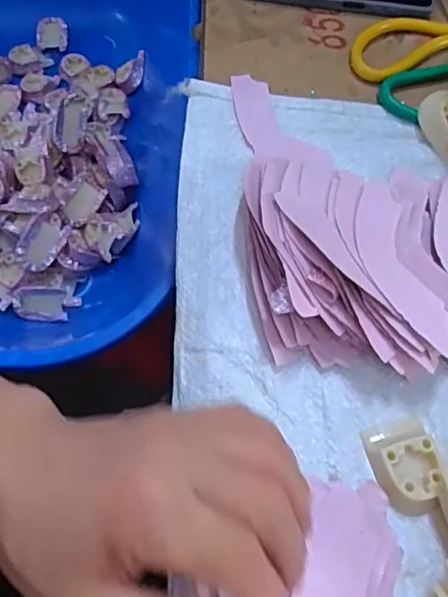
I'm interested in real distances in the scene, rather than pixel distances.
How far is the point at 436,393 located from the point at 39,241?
0.388 m

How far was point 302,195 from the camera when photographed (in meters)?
0.352

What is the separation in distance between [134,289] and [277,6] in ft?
1.004

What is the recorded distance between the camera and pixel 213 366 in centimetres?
34.6

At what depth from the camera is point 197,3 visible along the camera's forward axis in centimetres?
50.9

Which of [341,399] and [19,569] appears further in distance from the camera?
[341,399]

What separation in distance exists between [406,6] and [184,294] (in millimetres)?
303

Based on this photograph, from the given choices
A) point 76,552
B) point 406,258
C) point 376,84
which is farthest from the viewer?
point 376,84

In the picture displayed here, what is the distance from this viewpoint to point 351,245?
0.337m

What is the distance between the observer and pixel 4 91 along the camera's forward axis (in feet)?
2.194

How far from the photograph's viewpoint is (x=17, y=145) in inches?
23.79

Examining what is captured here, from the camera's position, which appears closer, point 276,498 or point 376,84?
point 276,498

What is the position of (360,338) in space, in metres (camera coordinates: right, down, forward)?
(0.076, 0.021, 0.326)

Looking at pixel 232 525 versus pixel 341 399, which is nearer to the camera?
pixel 232 525

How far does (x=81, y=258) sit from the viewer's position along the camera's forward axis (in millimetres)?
580

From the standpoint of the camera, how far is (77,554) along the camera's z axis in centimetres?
21.9

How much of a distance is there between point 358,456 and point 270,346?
75 millimetres

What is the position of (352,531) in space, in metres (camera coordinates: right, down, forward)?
(0.064, 0.112, 0.306)

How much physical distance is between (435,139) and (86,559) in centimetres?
33.8

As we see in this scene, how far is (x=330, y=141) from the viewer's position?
0.409 meters

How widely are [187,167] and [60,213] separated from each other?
244 millimetres

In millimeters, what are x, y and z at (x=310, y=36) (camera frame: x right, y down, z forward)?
(70, -212, 438)

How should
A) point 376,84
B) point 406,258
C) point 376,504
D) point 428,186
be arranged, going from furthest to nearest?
point 376,84
point 428,186
point 406,258
point 376,504
